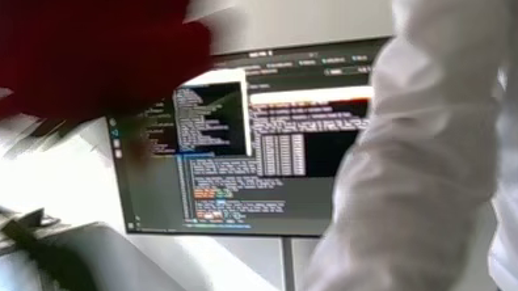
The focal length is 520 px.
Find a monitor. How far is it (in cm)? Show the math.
Pixel: (262, 142)
Endpoints: (244, 53), (260, 235)
Span in the image = sqrt((260 - 244)**2 + (235 - 53)**2) = 183 px
Real span ~ 62.4 cm
Distance = focal length * real span / span in the image = 520 * 62.4 / 183 = 177.3 cm
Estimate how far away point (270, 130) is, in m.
1.69
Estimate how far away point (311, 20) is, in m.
1.70
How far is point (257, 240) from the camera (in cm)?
221.0
